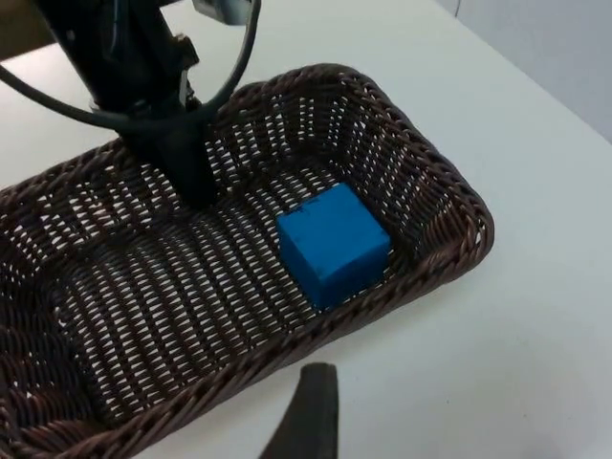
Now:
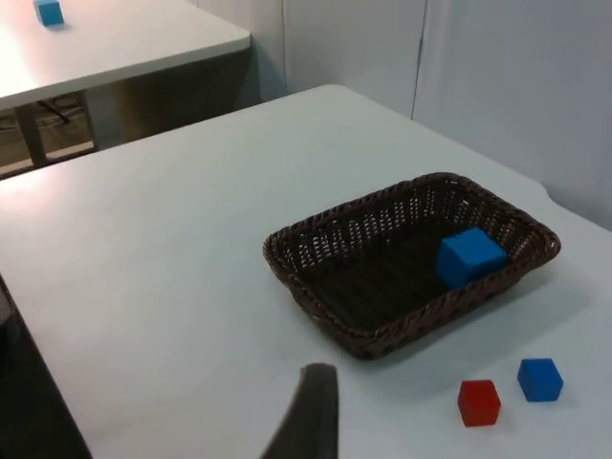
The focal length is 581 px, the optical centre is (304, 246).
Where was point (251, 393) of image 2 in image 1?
out of view
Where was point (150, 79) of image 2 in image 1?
out of view
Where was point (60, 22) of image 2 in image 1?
out of view
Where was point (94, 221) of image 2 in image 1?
[22, 169]
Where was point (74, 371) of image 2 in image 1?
out of view
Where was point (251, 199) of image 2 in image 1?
hidden
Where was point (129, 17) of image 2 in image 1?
out of view
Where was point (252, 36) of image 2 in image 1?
out of view
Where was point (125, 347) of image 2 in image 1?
hidden
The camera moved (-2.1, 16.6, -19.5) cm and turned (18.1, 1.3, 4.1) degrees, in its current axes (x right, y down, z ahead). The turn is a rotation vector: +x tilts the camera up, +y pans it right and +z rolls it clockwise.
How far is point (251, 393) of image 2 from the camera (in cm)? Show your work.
Match in image 1: out of view, so can't triangulate
Depth: about 56.2 cm
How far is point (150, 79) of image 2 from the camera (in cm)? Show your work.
Match in image 1: out of view, so can't triangulate
Depth: about 155.7 cm
